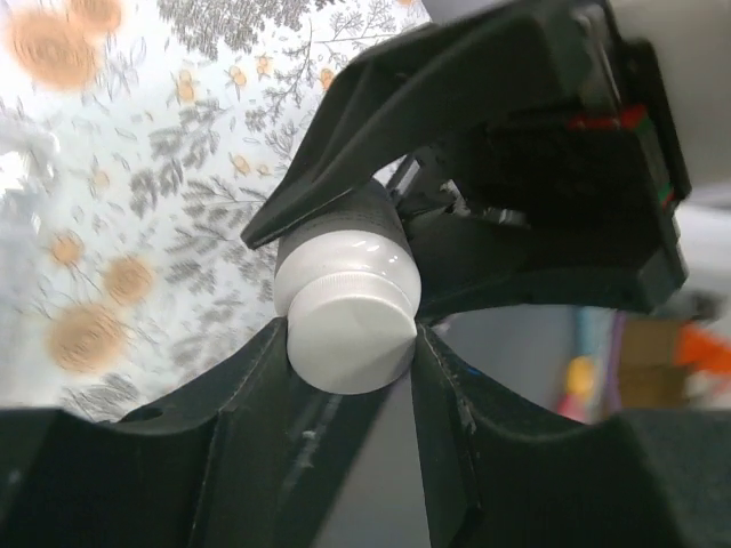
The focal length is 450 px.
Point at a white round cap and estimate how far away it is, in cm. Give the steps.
Location: (351, 339)
Endpoints: (288, 332), (416, 332)
Apparent span = 416 - 288 = 128 px
Actual span ≈ 3.7 cm
Depth = focal length * actual span / apparent span = 450 * 3.7 / 128 = 13.0 cm
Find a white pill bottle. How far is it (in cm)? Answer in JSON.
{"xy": [346, 274], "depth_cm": 13.0}
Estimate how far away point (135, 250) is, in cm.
28.4
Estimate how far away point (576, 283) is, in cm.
14.4
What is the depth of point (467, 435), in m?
0.07
